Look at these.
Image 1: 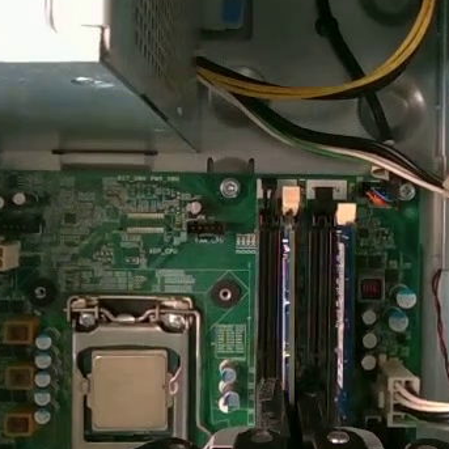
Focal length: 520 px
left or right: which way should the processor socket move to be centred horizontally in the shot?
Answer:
Right
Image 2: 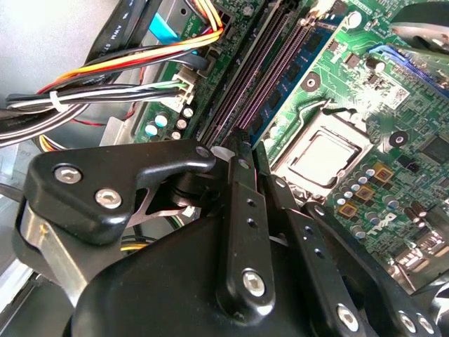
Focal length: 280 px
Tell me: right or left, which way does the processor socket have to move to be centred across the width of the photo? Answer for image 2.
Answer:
Left
